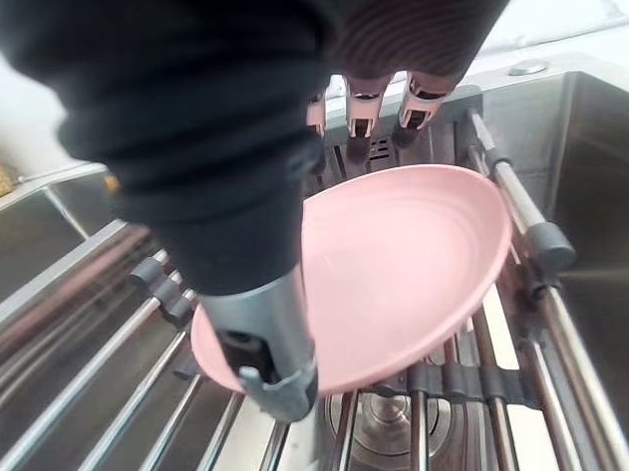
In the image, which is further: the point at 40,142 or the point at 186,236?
the point at 40,142

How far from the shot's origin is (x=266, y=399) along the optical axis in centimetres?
6.8

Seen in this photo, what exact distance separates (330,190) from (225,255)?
0.23 m

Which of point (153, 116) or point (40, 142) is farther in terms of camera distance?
point (40, 142)

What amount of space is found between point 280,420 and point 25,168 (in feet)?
2.63

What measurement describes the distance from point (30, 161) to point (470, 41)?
801 millimetres

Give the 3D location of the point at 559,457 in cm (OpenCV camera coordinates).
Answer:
(6.6, 6.0, 7.9)

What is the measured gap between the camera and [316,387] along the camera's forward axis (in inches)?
2.92

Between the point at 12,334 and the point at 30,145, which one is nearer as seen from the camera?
the point at 12,334

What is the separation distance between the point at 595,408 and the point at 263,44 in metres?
0.10

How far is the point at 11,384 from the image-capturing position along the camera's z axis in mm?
145

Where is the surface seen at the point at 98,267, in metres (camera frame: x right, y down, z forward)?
(-0.153, 0.023, 0.209)

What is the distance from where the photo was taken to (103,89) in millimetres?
37

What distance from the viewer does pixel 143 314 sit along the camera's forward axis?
0.19m

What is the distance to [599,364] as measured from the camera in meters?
0.16

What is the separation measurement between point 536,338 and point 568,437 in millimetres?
35

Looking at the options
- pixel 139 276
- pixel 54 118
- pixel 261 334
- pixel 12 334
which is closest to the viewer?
pixel 261 334

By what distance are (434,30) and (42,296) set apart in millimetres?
230

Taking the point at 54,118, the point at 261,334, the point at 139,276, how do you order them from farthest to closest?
the point at 54,118
the point at 139,276
the point at 261,334

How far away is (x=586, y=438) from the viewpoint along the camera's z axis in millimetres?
75

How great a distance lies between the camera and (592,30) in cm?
31.5

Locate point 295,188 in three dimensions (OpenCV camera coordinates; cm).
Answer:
(-0.3, -0.8, 5.1)

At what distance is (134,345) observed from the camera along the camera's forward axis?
0.700 feet
